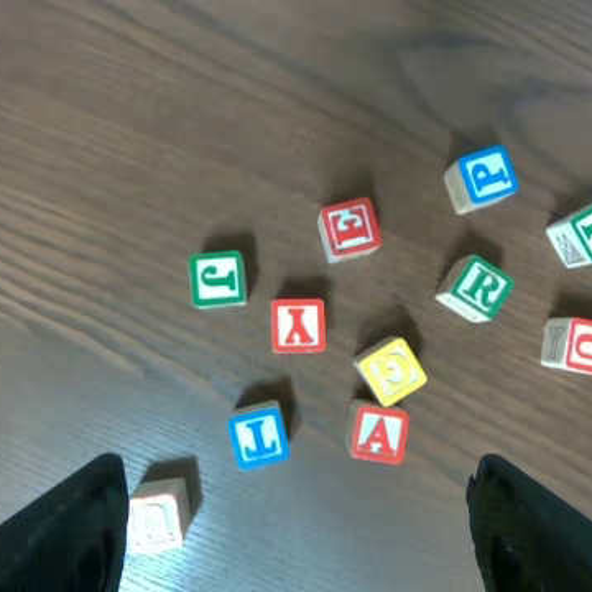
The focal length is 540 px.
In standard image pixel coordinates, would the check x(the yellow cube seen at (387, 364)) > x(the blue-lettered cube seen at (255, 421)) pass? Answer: yes
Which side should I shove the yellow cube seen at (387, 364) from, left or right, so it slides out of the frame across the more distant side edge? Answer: right
